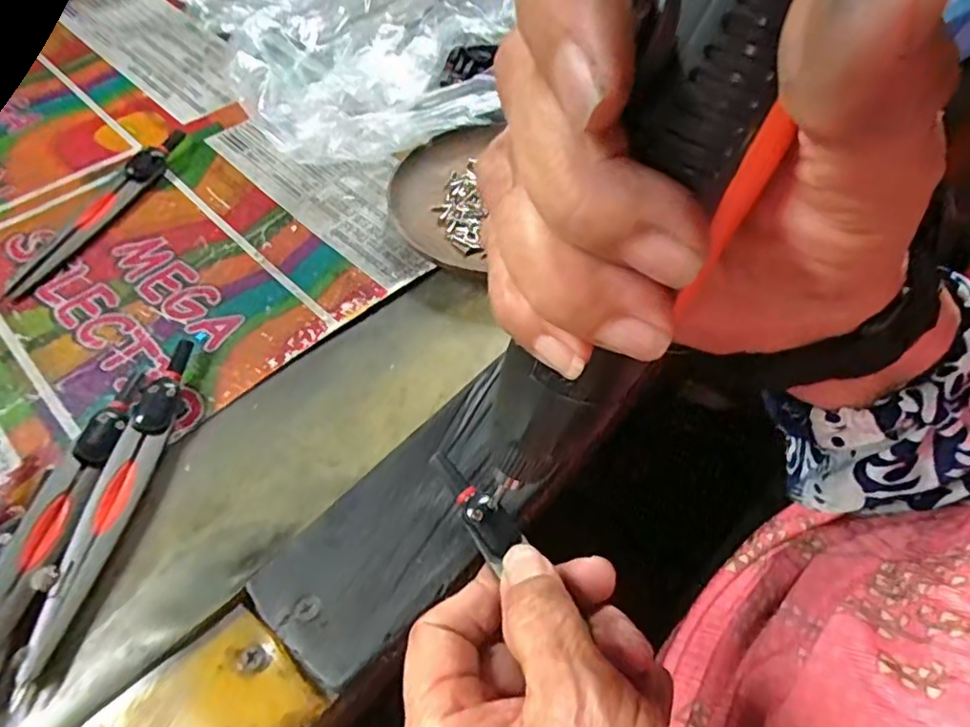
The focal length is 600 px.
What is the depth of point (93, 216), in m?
0.304
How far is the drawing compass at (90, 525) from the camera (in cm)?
21.8
